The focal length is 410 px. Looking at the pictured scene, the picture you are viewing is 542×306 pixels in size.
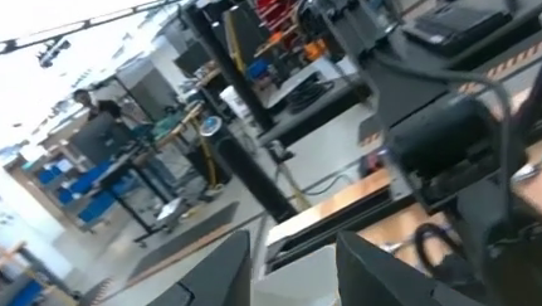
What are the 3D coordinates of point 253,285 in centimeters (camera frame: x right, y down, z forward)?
(-3.0, 22.1, 67.0)

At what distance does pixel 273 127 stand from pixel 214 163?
3494mm

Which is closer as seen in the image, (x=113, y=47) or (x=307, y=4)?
(x=307, y=4)

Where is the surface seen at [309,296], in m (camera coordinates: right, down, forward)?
(0.064, 0.236, 0.660)

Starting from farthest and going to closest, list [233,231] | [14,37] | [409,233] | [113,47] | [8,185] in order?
[113,47] → [8,185] → [14,37] → [233,231] → [409,233]

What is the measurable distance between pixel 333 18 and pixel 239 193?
3.699 m

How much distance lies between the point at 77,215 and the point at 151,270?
1759 millimetres

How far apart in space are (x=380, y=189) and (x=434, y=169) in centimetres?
47.7

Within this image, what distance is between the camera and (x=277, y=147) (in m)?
1.200

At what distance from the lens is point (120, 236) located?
5.519 metres

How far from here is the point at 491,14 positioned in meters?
0.945

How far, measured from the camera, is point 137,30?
5.485 meters

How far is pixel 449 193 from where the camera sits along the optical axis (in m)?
0.310

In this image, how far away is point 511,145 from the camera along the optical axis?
0.293 meters

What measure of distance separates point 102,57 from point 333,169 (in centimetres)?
366.5

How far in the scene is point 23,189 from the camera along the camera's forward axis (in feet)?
15.755

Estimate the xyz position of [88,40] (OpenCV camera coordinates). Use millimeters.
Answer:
(-2345, -1434, 5217)

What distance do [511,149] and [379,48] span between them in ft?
0.492

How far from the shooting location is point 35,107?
4.940 metres

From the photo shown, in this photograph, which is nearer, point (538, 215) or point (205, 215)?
point (538, 215)

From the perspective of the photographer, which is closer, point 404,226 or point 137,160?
point 404,226

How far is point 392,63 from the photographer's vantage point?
0.365m

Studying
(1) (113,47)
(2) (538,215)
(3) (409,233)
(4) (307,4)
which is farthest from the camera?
(1) (113,47)
